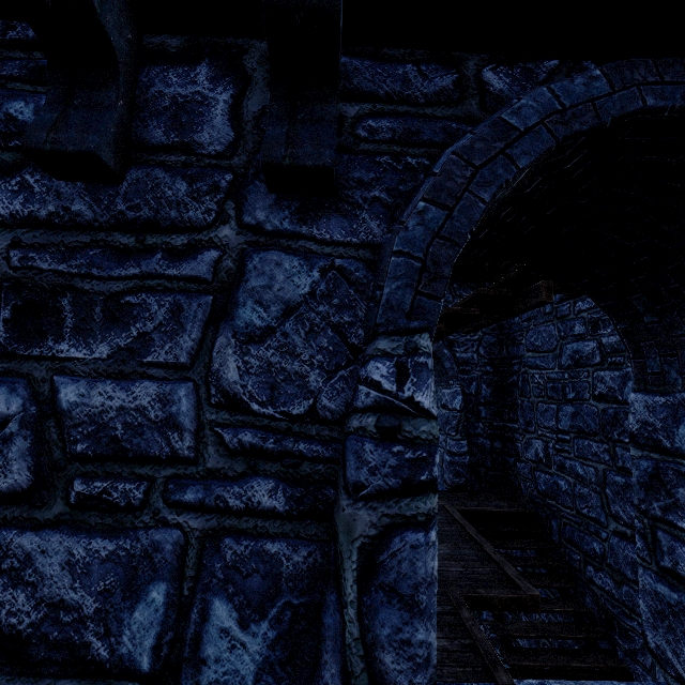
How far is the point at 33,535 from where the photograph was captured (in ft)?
4.69

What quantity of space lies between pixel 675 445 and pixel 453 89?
372cm

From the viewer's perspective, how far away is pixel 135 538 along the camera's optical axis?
1440mm

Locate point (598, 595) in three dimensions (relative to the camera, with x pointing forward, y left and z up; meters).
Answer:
(6.02, -4.51, -4.45)

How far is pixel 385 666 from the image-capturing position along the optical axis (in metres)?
1.23

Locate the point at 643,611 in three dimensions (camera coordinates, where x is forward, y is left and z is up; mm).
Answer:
(3469, -3051, -2726)

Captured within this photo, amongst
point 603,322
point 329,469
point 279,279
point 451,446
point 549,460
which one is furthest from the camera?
point 451,446

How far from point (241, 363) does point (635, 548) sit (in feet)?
23.2

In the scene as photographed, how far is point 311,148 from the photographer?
1483 millimetres

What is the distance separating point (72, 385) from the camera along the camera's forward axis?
59.4 inches

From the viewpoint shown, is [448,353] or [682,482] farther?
[448,353]

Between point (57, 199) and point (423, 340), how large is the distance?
1826 mm

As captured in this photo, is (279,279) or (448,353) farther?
(448,353)

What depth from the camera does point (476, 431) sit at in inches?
372

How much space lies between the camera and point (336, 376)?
61.2 inches

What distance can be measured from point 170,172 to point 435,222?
128 cm

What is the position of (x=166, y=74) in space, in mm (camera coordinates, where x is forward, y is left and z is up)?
(1711, 880, 1339)

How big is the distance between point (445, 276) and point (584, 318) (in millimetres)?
6662

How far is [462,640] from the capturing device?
12.1 ft

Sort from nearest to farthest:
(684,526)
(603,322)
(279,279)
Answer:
(279,279) → (684,526) → (603,322)

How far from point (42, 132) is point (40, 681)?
2241mm

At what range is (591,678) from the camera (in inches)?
207

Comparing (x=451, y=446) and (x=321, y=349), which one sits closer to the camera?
(x=321, y=349)
